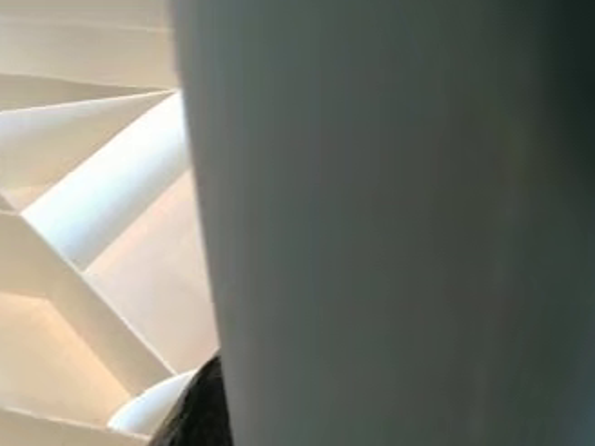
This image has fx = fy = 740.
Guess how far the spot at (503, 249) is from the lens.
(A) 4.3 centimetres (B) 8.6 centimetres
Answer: (A)
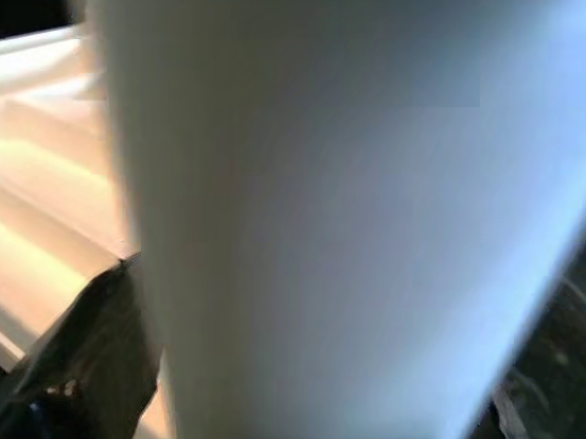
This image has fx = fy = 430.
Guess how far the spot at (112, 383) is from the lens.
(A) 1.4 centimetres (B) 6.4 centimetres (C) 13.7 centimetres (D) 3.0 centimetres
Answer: (B)
